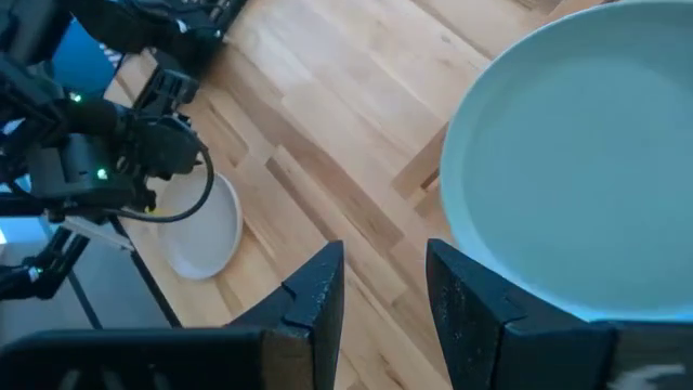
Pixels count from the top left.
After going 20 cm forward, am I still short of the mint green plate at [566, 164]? no
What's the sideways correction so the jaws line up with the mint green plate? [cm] right: 12.4
